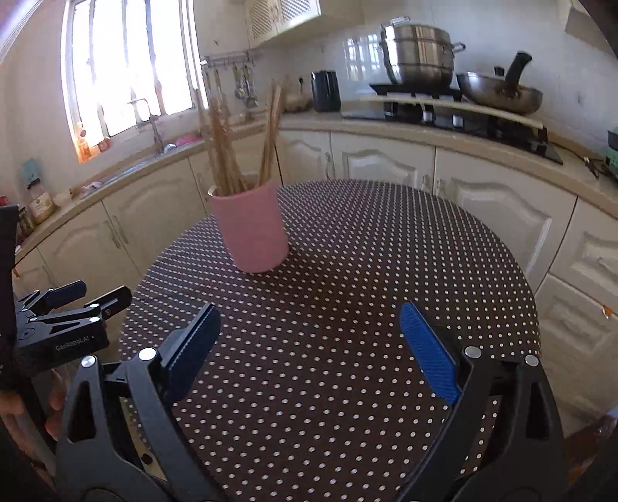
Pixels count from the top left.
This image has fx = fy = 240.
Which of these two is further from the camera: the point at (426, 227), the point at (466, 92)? The point at (466, 92)
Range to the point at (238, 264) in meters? 0.315 metres
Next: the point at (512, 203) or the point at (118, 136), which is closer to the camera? The point at (512, 203)
